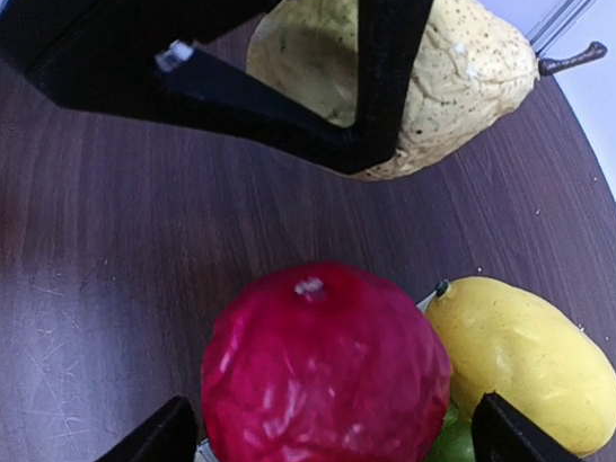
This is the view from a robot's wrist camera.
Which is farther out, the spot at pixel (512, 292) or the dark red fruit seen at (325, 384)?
the spot at pixel (512, 292)
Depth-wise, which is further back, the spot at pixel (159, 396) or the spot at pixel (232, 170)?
the spot at pixel (232, 170)
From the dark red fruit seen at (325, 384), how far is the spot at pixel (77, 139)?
approx. 24.9 centimetres
